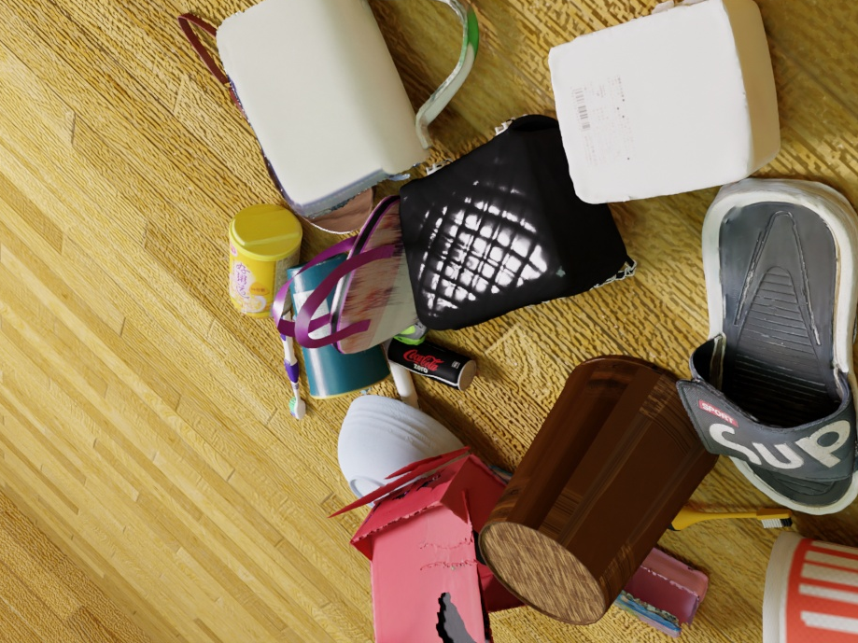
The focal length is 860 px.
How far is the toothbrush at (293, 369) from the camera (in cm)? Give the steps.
Edge pixels: (288, 335), (299, 420)
True span across the view ≈ 9.7 cm
Apparent span = √((299 - 288)² + (420 - 335)²) = 86 px
Distance = focal length · true span / apparent span = 860 · 9.7 / 86 = 97.0 cm
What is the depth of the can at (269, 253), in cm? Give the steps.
Edge pixels: (264, 204), (264, 316)
True span across the view ≈ 10.9 cm
Apparent span = 316 - 204 = 112 px
Distance = focal length · true span / apparent span = 860 · 10.9 / 112 = 83.7 cm
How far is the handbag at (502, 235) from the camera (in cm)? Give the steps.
Edge pixels: (410, 280), (608, 207)
True span across the view ≈ 15.0 cm
Apparent span = √((608 - 410)² + (280 - 207)²) = 211 px
Distance = focal length · true span / apparent span = 860 · 15.0 / 211 = 61.1 cm
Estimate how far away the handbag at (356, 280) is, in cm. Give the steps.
Edge pixels: (277, 329), (401, 226)
True span across the view ≈ 12.3 cm
Apparent span = √((401 - 277)² + (329 - 226)²) = 161 px
Distance = focal length · true span / apparent span = 860 · 12.3 / 161 = 65.7 cm
